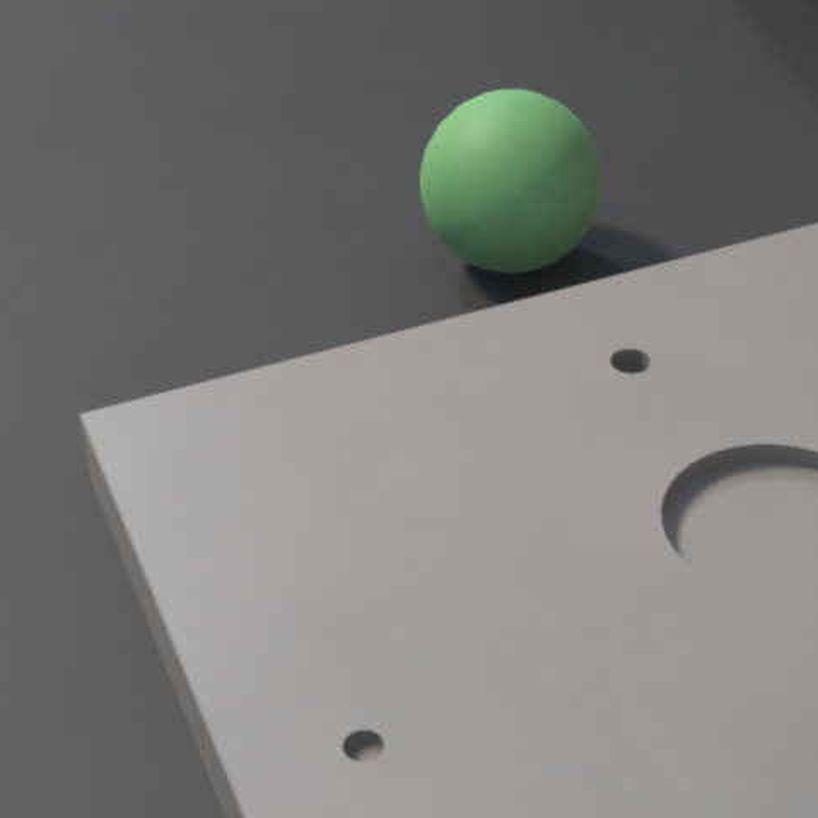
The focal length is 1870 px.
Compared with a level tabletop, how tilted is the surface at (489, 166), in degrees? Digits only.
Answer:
50
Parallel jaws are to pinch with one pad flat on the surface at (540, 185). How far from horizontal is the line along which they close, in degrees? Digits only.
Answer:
27
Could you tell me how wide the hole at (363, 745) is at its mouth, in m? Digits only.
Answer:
0.007
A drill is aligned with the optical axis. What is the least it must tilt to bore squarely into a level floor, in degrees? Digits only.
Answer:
51
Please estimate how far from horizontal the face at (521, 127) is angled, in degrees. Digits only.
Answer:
23
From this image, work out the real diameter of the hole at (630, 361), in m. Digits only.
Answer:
0.008
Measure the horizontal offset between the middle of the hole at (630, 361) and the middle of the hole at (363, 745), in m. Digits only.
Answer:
0.117
